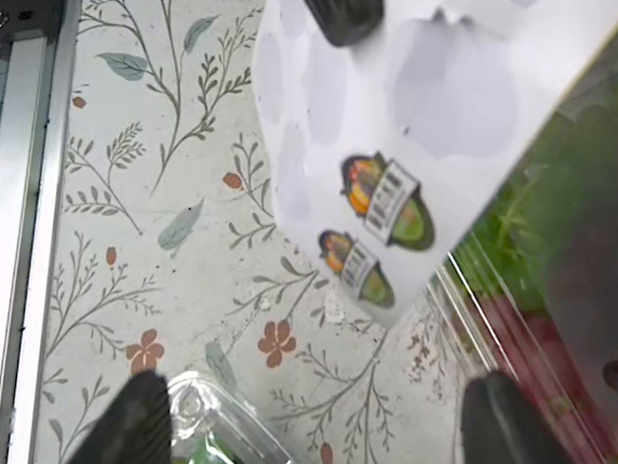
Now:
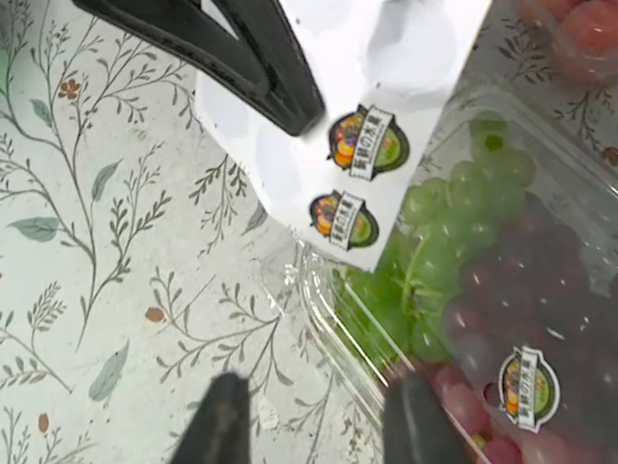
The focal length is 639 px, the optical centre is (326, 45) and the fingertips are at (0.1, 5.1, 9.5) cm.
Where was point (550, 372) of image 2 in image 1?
out of view
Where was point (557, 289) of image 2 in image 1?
out of view
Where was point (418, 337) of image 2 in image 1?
[513, 278]
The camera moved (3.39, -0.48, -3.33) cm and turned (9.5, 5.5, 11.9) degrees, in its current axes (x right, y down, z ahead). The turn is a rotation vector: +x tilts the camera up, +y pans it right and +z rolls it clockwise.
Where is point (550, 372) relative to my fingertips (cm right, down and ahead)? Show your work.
Same point in image 1: out of view, so can't triangulate
Depth ≈ 22.4 cm
Right of the camera ≈ 7.9 cm
Down from the camera ≈ 10.7 cm
From the fingertips = (right, down, depth) - fingertips = (7.9, 10.7, 22.4) - (0.1, 5.1, 9.5) = (7.8, 5.6, 12.9) cm
If I closed now, would that point be between the fingertips? no
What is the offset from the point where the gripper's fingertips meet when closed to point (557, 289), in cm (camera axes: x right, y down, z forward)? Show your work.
Same point in image 1: out of view, so can't triangulate
Depth ≈ 27.6 cm
Right of the camera ≈ 10.0 cm
Down from the camera ≈ 9.8 cm
From the fingertips = (right, down, depth) - fingertips = (10.0, 9.8, 27.6) - (0.1, 5.1, 9.5) = (9.9, 4.7, 18.1) cm
If I closed now, would that point be between the fingertips? no
